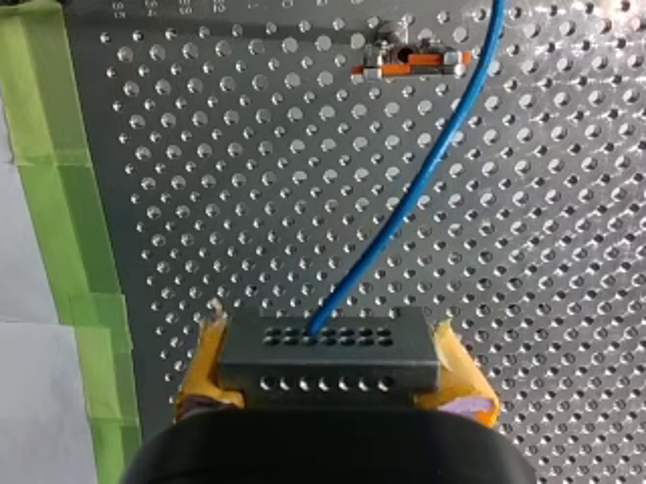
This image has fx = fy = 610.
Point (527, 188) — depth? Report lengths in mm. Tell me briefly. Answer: That's 387 mm.
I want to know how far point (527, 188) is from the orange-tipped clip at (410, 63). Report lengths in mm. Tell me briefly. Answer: About 205 mm.
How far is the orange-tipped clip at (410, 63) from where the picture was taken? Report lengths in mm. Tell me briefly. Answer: I'd say 210 mm.
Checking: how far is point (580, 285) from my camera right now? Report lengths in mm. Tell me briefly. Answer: The camera is 411 mm from point (580, 285).
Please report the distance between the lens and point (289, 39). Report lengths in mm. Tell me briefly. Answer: 362 mm, roughly.
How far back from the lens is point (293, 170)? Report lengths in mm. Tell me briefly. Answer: 391 mm, roughly.
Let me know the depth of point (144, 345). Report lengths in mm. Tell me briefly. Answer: The depth is 444 mm.
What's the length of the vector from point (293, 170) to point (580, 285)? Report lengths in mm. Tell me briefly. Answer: About 207 mm apart.
